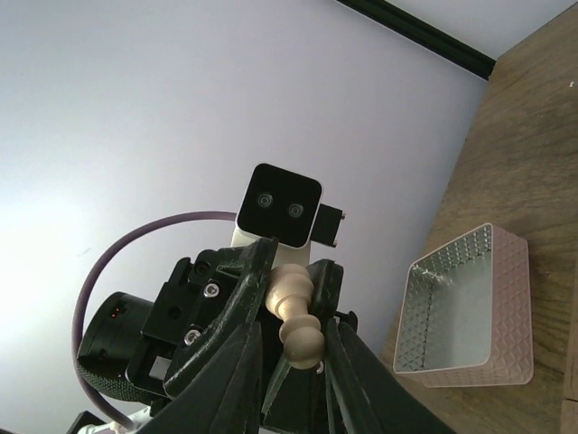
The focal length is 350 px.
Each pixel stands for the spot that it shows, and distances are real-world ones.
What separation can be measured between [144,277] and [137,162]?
21.5cm

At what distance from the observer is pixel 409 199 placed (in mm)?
726

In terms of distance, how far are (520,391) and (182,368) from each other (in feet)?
1.184

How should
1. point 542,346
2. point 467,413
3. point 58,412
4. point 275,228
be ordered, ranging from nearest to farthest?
point 275,228 → point 542,346 → point 467,413 → point 58,412

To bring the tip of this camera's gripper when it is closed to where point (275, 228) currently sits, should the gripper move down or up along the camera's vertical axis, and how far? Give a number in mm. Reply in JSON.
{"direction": "up", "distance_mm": 28}

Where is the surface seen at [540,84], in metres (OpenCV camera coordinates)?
(0.381, -0.199, 0.525)

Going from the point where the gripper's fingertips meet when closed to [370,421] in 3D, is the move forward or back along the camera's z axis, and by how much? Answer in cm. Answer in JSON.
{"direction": "back", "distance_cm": 4.4}

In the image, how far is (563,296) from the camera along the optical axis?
0.344 m

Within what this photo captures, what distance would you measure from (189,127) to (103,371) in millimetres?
541

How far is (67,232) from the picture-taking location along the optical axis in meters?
0.639

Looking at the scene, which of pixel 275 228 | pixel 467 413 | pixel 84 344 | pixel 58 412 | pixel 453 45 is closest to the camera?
pixel 275 228

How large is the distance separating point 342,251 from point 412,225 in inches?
6.16

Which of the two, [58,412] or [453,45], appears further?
[453,45]

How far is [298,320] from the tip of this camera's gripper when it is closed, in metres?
0.007

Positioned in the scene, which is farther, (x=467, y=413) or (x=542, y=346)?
(x=467, y=413)

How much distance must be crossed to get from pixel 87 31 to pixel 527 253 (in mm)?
815

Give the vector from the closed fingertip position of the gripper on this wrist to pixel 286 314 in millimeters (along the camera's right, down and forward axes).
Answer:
(-2, -7, 3)

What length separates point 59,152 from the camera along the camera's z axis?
2.119 feet

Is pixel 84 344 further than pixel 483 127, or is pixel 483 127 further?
pixel 483 127

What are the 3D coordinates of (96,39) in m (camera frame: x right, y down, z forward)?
(-0.366, -0.340, 0.668)

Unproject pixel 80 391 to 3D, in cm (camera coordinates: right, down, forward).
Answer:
(-37.1, 31.3, 62.6)

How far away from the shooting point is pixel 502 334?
1.128 feet

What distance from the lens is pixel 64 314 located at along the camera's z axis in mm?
630

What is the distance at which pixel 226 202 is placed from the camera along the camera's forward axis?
679 millimetres

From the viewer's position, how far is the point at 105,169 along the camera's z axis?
0.654 meters

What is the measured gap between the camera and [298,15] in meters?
0.725

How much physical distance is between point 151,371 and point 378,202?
0.618 m
